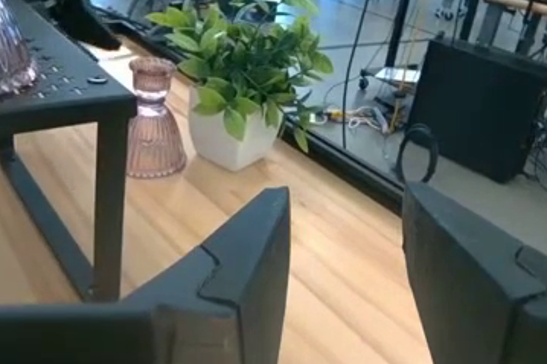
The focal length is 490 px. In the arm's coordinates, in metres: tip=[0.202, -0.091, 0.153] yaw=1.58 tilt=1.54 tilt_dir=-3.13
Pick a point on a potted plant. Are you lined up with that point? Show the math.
Potted plant: pixel (253, 60)
Spot straight below the gripper: below the image
Offset right in the image: about -0.046 m
Offset up in the image: about 0.305 m
Image right, in the arm's axes = (cos(yaw), sin(yaw)) = (cos(1.58), sin(1.58)) = (-0.009, 1.000)
Image up, in the arm's axes = (-sin(yaw), cos(yaw)) = (-1.000, -0.009)
Move = offset right * image right + offset up * image up = -0.046 * (-0.009, 1.000) + 0.305 * (-1.000, -0.009) = (-0.305, -0.049) m
New position = tip + move = (0.202, -0.091) + (-0.305, -0.049) = (-0.103, -0.140) m
Length of the move = sqrt((-0.305)^2 + (-0.049)^2) = 0.309 m
Lined up (within 0.02 m)? 0.309 >= 0.02, so no
